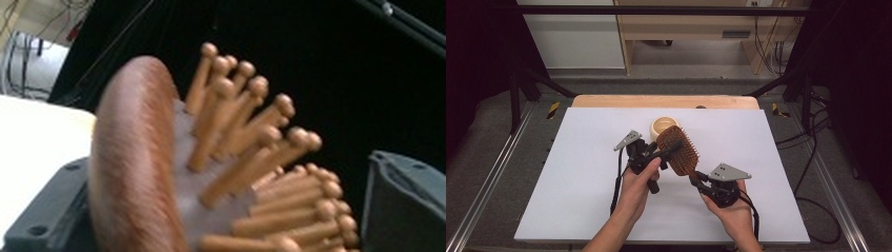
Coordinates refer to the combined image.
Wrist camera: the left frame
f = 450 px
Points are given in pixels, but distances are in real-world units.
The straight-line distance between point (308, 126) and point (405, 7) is 38.5 cm.
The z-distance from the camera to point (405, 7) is 114.4 cm.
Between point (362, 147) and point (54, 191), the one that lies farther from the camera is point (362, 147).
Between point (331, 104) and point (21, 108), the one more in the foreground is point (21, 108).
